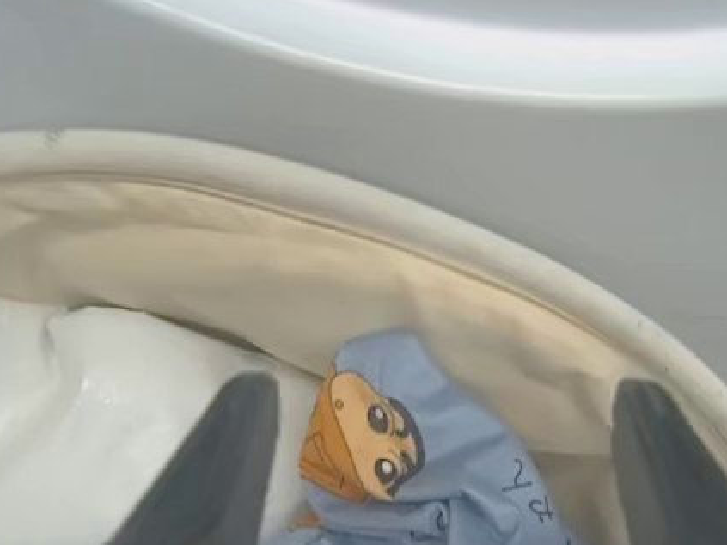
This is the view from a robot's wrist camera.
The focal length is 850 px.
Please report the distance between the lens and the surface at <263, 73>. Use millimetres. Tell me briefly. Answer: From the viewpoint of this photo, the surface at <263, 73> is 255 millimetres away.
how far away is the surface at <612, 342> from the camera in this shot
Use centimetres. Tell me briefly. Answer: The surface at <612, 342> lies at roughly 26.9 centimetres from the camera.
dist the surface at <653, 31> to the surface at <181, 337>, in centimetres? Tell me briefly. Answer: Measured point to point, the surface at <653, 31> and the surface at <181, 337> are 19.9 centimetres apart.
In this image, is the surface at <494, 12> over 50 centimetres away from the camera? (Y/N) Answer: N.
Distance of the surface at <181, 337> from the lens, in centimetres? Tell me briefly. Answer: The depth of the surface at <181, 337> is 32.6 centimetres.
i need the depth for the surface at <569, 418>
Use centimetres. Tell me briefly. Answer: The camera is separated from the surface at <569, 418> by 29.9 centimetres.
